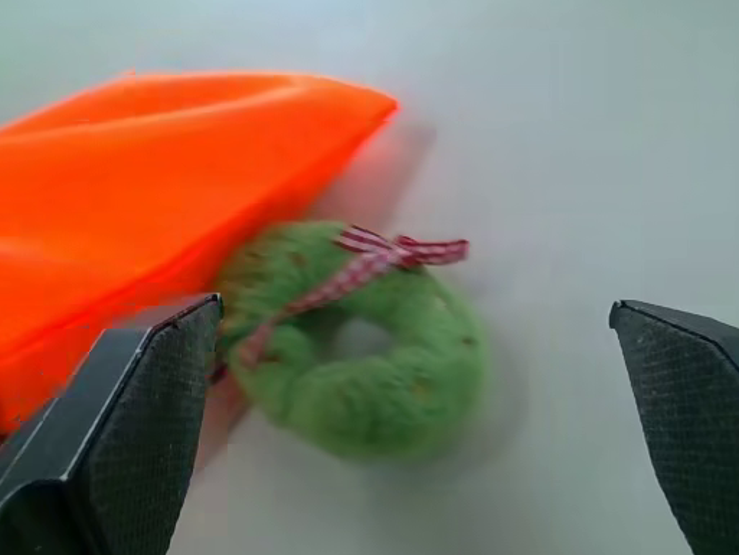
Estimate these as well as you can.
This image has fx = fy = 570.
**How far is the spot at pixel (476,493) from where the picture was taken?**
0.121 meters

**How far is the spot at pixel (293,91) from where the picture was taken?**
0.173 meters

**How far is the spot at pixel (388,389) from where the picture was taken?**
0.125 meters

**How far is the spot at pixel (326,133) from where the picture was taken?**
0.170 meters

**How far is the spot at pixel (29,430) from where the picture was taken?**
0.060 meters

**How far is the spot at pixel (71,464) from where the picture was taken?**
0.055 meters

